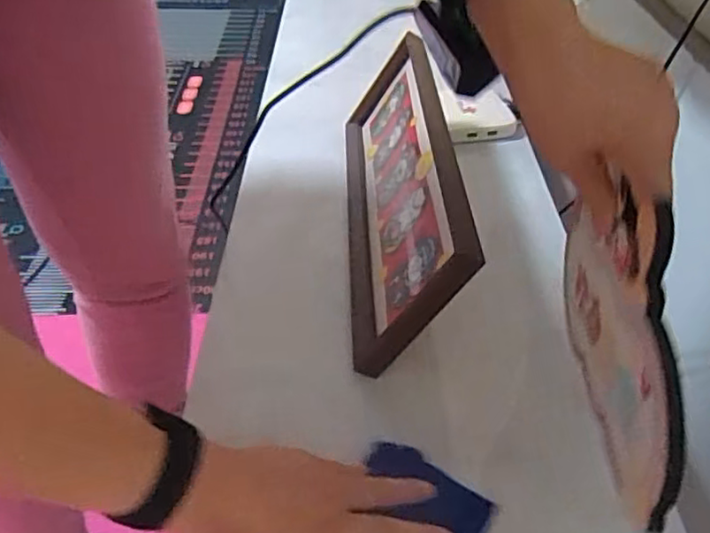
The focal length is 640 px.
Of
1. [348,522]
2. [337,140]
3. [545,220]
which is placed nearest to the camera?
[348,522]

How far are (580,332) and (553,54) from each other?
211 millimetres

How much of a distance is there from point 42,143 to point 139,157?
0.248 feet

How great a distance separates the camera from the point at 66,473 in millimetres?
324

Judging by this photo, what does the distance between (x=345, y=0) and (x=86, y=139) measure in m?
0.847

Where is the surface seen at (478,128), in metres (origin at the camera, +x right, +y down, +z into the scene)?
(0.162, -0.179, 0.826)

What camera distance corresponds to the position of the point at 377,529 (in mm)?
415

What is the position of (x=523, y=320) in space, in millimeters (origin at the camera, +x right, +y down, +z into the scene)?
(163, 52, 613)

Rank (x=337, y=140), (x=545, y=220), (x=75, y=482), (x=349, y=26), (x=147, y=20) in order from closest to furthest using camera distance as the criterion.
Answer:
(x=75, y=482) < (x=147, y=20) < (x=545, y=220) < (x=337, y=140) < (x=349, y=26)

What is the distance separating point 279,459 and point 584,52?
306mm

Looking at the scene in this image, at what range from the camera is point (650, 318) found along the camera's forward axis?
1.006 feet

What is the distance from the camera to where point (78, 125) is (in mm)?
544

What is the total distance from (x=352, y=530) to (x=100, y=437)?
6.77 inches

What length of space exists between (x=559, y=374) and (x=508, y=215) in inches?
8.91

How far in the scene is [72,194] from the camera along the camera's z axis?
55.2cm

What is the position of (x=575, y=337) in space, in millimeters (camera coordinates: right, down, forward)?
(160, 51, 459)

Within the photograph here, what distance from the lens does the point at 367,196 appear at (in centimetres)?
70.7

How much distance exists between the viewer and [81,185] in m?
0.555

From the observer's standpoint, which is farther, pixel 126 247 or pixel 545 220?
pixel 545 220

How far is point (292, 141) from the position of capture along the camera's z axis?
809mm

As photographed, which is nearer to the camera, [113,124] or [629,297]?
[629,297]

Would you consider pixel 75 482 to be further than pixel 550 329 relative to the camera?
No

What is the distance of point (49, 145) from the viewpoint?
53.7 centimetres
